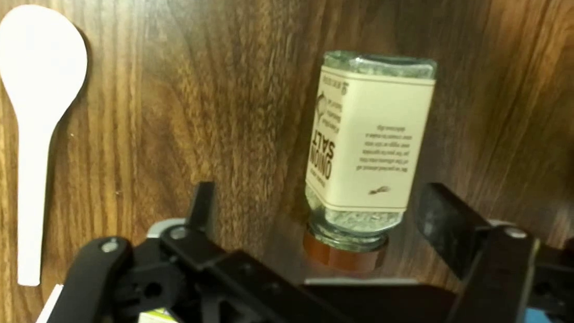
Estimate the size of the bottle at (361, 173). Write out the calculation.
Real size ≈ 10.3 cm
Opposite edges: (345, 269), (381, 55)
Size in the image = √((381 - 345)² + (269 - 55)²) = 217 px
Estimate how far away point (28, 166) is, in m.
0.183
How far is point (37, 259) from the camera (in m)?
0.205
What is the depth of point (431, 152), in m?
0.227
